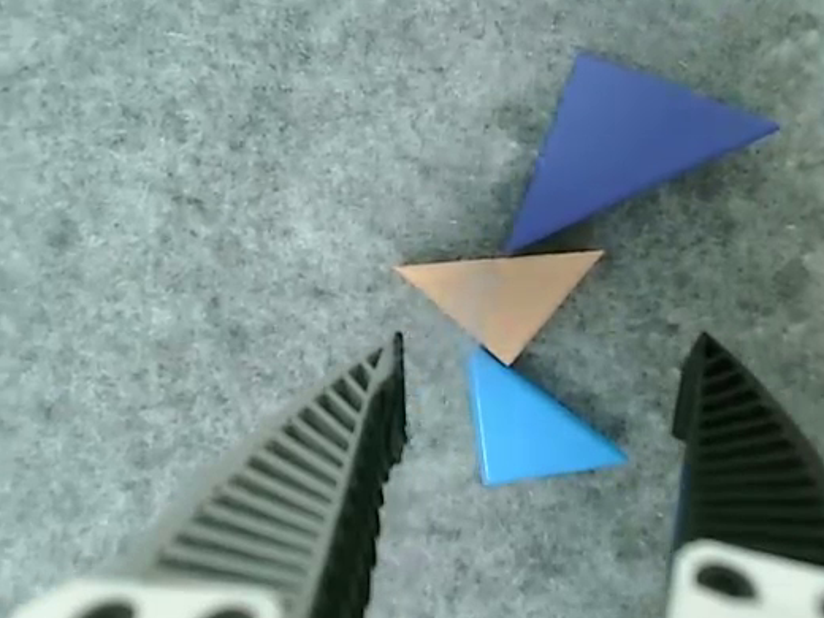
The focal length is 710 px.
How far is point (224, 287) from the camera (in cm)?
16.7
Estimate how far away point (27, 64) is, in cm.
16.5
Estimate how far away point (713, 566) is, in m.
0.077
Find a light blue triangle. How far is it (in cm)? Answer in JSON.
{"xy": [528, 428], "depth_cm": 15.9}
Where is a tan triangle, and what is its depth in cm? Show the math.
Pixel: (503, 297)
Endpoints: (498, 258), (506, 362)
Apparent size = sqrt((506 - 498)^2 + (362 - 258)^2) = 104 px
Physical size ≈ 2.4 cm
Depth = focal length * physical size / apparent size = 710 * 2.4 / 104 = 16.4 cm
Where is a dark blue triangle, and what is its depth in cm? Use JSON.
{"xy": [623, 143], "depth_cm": 15.8}
